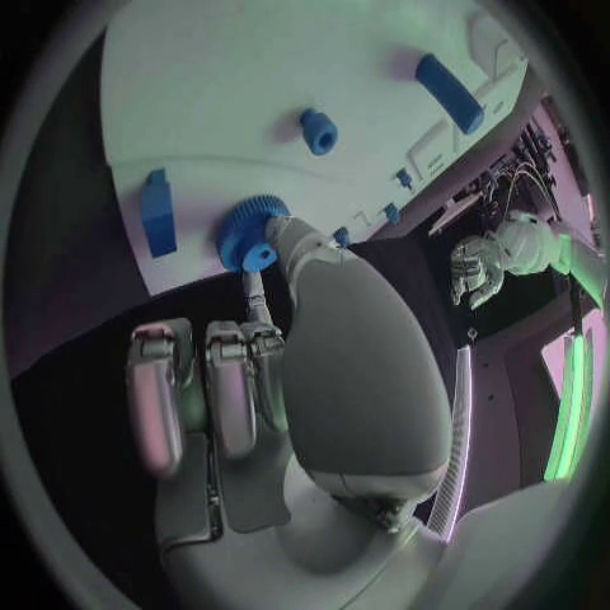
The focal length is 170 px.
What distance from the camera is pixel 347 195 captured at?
0.153 m

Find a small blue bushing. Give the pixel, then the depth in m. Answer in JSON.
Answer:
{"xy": [318, 131], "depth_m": 0.054}

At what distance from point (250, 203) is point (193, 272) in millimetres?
74

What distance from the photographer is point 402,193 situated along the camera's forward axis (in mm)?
218

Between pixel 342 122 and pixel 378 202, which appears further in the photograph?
pixel 378 202

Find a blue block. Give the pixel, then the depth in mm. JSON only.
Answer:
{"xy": [159, 211], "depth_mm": 47}

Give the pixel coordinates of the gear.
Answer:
(243,234)

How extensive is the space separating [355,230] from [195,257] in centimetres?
23.7

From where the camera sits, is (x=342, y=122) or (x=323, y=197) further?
(x=323, y=197)

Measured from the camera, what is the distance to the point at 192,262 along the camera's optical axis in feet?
0.386

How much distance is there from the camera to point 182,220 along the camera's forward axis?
79 millimetres

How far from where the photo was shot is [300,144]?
0.072 m

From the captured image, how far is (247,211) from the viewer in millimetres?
100

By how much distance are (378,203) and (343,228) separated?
0.191 ft

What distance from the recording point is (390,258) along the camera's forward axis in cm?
125.6

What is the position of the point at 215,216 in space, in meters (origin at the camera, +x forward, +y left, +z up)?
(0.093, 0.053, 0.043)

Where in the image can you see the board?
(216,89)

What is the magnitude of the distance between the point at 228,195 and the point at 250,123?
3.9 centimetres

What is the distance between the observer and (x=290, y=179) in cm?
9.7

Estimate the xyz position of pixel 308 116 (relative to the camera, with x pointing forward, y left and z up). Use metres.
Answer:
(0.054, -0.003, 0.062)

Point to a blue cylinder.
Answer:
[453,93]

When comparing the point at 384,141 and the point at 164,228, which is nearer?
the point at 164,228
